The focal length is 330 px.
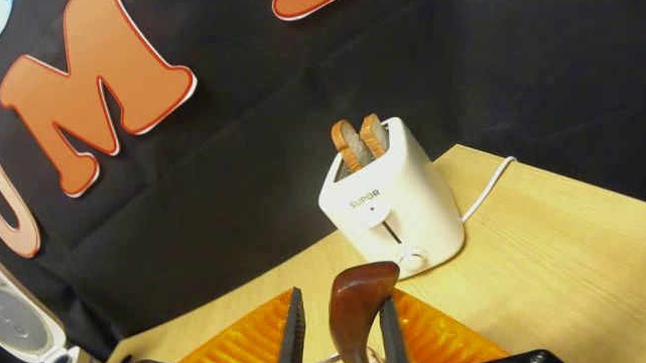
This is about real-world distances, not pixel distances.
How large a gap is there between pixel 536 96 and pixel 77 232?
0.94 meters

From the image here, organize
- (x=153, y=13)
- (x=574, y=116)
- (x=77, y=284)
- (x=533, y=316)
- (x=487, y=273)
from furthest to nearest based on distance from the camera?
(x=77, y=284) > (x=574, y=116) > (x=153, y=13) > (x=487, y=273) > (x=533, y=316)

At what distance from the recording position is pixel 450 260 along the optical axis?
36.7cm

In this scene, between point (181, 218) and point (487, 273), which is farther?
point (181, 218)

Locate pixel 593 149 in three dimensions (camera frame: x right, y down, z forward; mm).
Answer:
(509, -50, 446)

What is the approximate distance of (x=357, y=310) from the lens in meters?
0.12

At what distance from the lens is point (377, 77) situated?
498 millimetres

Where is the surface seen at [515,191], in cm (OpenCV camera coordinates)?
(26.5, 2.2, 38.8)

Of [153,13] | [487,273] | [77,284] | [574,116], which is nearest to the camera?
[487,273]

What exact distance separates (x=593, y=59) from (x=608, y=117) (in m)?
0.13

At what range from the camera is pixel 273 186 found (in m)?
0.55

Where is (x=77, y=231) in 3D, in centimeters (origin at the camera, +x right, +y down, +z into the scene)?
(-50.2, 13.3, 51.2)

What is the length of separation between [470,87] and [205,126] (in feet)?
1.57

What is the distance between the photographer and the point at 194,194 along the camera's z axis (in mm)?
527

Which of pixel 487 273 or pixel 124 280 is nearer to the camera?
pixel 487 273

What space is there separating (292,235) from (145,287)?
365 mm

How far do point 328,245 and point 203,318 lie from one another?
0.34 meters

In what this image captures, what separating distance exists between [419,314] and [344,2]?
19.40 inches

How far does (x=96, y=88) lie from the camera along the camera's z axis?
40.8cm

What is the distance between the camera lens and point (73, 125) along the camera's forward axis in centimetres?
42.5

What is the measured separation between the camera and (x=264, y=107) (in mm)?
485

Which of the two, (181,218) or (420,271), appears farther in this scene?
(181,218)

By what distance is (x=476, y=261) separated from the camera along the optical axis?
1.110 ft
